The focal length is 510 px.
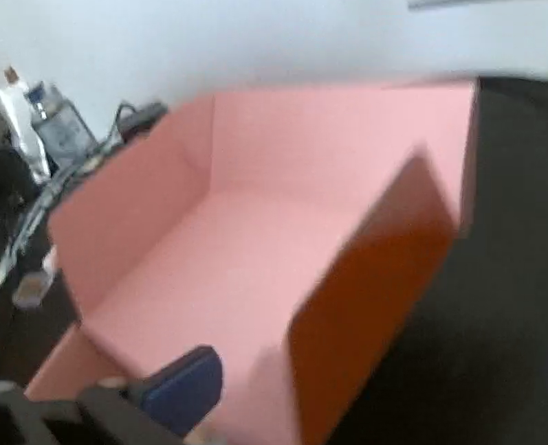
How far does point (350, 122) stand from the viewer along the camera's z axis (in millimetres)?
233

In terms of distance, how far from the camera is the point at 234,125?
0.277m

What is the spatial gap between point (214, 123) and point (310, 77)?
8.01 inches

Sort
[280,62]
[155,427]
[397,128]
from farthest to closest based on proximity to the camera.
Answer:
[280,62] → [397,128] → [155,427]

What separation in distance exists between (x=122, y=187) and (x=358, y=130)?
124 millimetres

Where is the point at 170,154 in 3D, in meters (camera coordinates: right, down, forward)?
(-0.057, -0.037, 0.274)

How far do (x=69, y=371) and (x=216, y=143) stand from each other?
0.149 metres

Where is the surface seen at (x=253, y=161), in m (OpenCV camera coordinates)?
(-0.011, -0.032, 0.271)

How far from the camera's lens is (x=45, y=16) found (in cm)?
60.9

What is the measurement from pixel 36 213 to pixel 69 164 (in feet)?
0.390

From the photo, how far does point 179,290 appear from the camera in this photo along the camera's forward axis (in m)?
0.238

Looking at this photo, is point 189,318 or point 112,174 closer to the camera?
point 189,318

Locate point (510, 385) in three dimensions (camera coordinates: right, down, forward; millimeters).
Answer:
(94, 67, 183)

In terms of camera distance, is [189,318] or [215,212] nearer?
[189,318]

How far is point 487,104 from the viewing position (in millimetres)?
330

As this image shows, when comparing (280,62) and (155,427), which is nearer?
(155,427)

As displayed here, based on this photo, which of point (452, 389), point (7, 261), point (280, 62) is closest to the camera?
point (452, 389)

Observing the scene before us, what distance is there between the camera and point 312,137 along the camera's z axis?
24.6 cm

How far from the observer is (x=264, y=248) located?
9.35 inches

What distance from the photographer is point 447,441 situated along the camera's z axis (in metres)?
0.179

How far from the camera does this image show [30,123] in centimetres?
69.8

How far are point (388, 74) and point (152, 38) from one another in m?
0.278

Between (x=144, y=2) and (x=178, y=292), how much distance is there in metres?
0.390
